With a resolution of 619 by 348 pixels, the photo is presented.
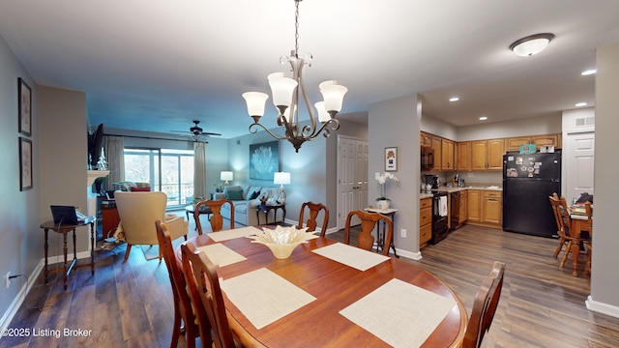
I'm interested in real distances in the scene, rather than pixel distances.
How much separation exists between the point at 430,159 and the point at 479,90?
59.2 inches

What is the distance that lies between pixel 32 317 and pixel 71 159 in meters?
2.16

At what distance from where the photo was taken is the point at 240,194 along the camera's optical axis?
6.84 meters

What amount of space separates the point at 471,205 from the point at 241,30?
604cm

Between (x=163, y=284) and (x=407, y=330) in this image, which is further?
(x=163, y=284)

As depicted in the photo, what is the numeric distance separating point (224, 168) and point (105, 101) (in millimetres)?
4753

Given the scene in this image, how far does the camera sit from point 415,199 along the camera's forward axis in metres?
3.57

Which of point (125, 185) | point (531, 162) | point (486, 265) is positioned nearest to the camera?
point (486, 265)

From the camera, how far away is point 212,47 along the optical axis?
2219mm

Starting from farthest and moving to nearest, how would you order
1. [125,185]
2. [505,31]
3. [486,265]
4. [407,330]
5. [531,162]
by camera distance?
[125,185] → [531,162] → [486,265] → [505,31] → [407,330]

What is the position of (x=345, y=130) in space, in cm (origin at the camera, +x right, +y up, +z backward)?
(80, 97, -546)

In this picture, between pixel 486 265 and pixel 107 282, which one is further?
pixel 486 265

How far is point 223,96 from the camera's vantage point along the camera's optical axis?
3.66 m

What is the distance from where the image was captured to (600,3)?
5.36 feet

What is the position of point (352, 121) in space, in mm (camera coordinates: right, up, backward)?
(971, 1189, -5613)

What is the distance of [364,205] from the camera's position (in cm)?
601

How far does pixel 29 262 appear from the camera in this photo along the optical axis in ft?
9.04

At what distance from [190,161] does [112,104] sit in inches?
162

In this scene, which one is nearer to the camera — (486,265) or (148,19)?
(148,19)

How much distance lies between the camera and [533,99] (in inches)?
152

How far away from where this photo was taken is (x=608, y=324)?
6.93ft

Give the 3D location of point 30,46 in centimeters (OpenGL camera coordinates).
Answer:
(-249, 113, -222)

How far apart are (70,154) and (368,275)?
14.0 feet
